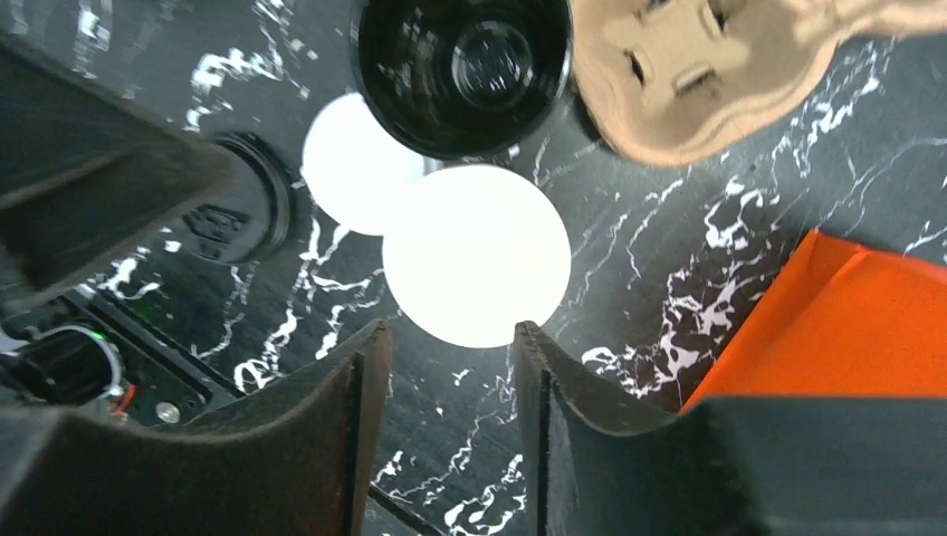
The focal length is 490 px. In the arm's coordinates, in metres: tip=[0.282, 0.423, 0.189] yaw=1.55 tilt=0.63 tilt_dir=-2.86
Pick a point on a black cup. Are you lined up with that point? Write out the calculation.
Black cup: pixel (461, 60)
Spot straight below the gripper: (490, 264)
Error right in the image ≈ -0.029 m
Error up in the image ≈ 0.098 m
Image right, in the arm's axes = (cos(yaw), sin(yaw)) = (cos(1.55), sin(1.55)) = (0.021, 1.000)
Image up, in the arm's axes = (-sin(yaw), cos(yaw)) = (-1.000, 0.021)
Move = error right × image right + error up × image up = -0.029 × (0.021, 1.000) + 0.098 × (-1.000, 0.021) = (-0.099, -0.027) m
New position = tip + move = (0.282, 0.423) + (-0.099, -0.027) = (0.183, 0.396) m
Distance to move = √((-0.099)² + (-0.027)²) = 0.103 m
Lined up (within 0.02 m)? 0.103 ≥ 0.02, so no
